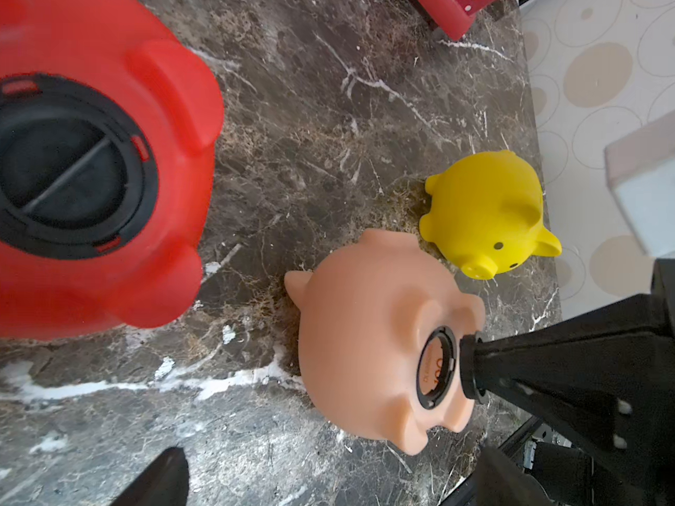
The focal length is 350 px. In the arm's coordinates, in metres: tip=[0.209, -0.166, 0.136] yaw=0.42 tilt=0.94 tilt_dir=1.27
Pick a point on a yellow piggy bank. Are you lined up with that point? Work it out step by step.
Yellow piggy bank: at (482, 224)
Spot straight below the gripper: (169, 403)
Gap right in the picture ≈ 0.232 m
Gap up in the picture ≈ 0.125 m
Picture right, in the arm's axes = (cos(yaw), sin(yaw)) = (cos(0.42), sin(0.42)) = (0.913, 0.408)
Picture up, in the arm's axes = (-sin(yaw), cos(yaw)) = (-0.408, 0.913)
Move = gap right * picture right + gap up * picture up = 0.232 * (0.913, 0.408) + 0.125 * (-0.408, 0.913) = (0.161, 0.209) m
New position = tip + move = (0.209, -0.166) + (0.161, 0.209) = (0.370, 0.043) m
Length of the move = sqrt(0.161^2 + 0.209^2) = 0.264 m
Lined up (within 0.02 m)? 0.264 >= 0.02, so no
